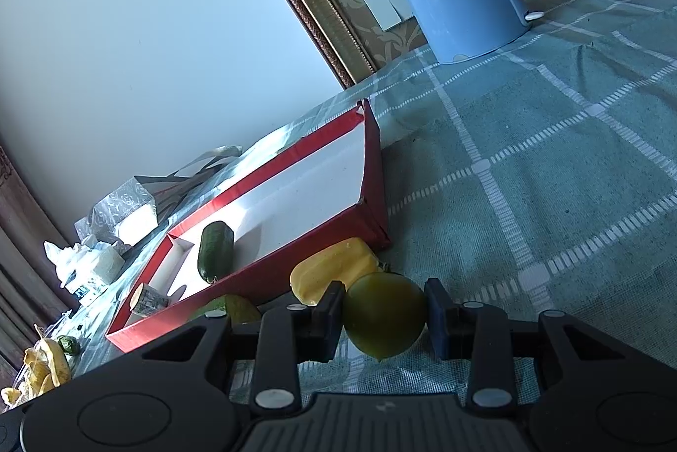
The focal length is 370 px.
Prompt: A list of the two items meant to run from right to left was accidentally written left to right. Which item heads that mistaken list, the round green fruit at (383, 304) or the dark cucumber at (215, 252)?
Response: the dark cucumber

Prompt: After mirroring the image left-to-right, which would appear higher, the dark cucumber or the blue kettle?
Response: the blue kettle

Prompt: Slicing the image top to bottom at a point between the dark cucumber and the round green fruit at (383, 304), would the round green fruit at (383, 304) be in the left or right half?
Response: right

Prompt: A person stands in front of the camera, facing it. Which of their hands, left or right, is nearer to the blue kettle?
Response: left

